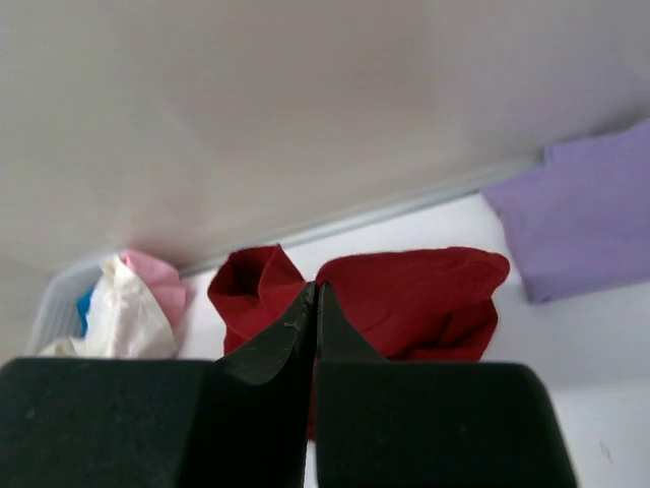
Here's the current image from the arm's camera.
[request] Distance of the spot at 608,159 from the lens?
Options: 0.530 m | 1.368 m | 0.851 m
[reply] 0.530 m
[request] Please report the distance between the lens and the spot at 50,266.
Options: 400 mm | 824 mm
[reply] 824 mm
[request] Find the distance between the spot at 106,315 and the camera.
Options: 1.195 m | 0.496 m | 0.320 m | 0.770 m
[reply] 0.770 m
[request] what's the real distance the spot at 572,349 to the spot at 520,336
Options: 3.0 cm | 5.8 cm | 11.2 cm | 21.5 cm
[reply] 5.8 cm
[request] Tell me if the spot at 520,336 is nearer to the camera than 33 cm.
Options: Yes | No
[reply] No
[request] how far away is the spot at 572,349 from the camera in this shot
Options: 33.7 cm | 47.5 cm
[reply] 47.5 cm
